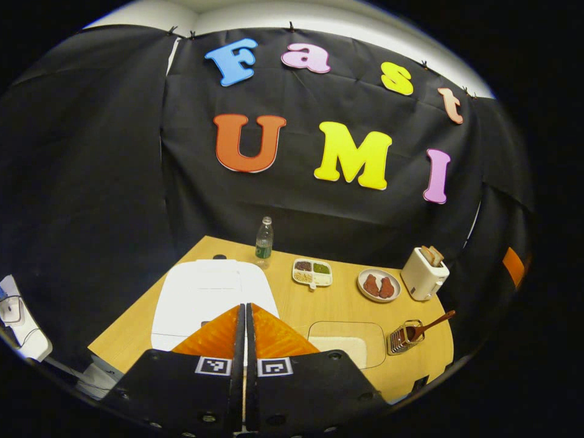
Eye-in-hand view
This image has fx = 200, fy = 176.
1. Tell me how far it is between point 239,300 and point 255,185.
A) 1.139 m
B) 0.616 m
B
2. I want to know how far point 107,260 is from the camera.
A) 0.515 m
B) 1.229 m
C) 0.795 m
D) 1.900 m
A
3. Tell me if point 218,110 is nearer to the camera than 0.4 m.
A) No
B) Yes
A
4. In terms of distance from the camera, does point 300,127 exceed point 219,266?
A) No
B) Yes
B
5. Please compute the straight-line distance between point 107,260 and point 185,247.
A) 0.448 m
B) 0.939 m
A
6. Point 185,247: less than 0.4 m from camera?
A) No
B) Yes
A
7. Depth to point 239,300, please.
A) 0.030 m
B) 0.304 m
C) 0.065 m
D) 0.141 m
B
